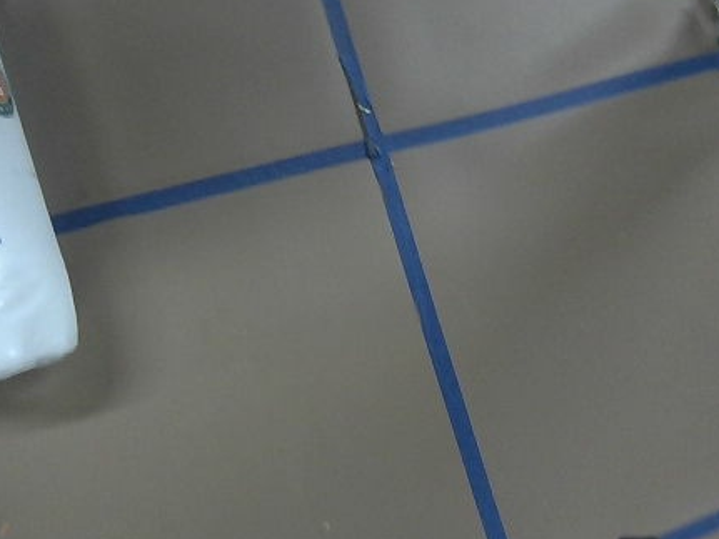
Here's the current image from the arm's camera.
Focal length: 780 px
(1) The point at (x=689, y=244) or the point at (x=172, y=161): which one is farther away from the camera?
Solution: point at (x=689, y=244)
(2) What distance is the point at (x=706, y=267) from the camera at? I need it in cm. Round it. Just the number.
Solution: 44
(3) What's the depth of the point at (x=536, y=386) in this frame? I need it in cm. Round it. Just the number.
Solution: 41
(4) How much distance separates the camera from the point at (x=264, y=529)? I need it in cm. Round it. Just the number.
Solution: 37
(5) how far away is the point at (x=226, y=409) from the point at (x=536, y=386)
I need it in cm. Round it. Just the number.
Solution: 16
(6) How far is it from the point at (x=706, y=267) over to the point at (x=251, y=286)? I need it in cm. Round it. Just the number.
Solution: 25
